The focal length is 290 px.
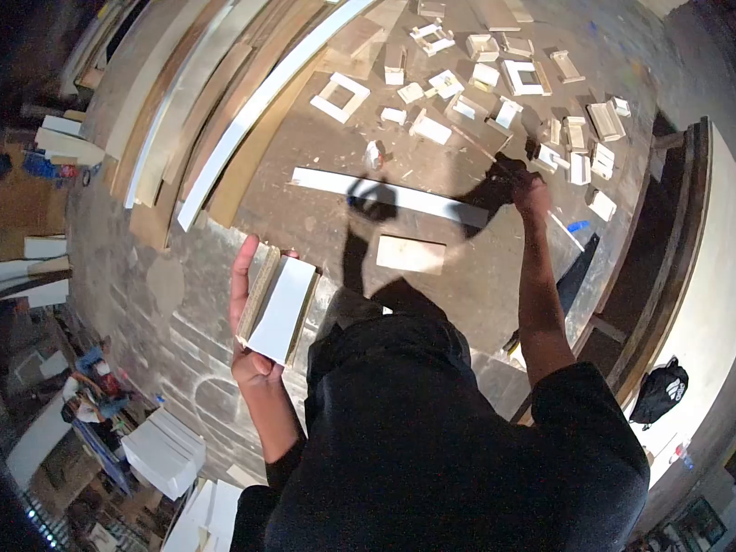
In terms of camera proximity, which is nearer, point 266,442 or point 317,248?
point 266,442

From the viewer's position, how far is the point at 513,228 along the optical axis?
0.601 meters

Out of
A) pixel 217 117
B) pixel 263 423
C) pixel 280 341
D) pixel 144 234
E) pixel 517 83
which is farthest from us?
pixel 144 234

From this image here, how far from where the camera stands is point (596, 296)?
0.583 metres

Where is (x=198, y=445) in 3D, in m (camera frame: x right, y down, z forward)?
(-1.062, 1.022, 1.280)

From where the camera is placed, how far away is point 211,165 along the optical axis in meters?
0.630

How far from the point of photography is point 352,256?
667 millimetres

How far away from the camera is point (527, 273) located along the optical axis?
0.461 metres

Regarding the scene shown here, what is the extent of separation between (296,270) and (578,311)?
711mm

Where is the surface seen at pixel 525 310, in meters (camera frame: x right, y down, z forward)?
(0.268, 0.060, 0.430)

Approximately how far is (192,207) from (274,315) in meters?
0.614

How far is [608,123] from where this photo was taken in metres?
0.474

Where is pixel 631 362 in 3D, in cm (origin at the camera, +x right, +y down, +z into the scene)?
(100.2, 34.0, 69.7)

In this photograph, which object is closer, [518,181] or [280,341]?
[280,341]

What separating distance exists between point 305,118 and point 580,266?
788mm

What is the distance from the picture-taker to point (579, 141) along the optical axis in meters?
0.510

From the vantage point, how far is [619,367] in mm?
765

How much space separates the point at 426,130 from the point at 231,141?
48.5cm

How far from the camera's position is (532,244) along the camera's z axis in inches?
18.70

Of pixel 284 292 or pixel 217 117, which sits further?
pixel 217 117

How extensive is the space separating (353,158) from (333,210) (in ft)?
0.439

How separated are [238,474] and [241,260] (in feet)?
7.586

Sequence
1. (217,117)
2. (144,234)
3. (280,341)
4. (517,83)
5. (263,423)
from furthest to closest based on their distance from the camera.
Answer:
(144,234) → (217,117) → (517,83) → (263,423) → (280,341)
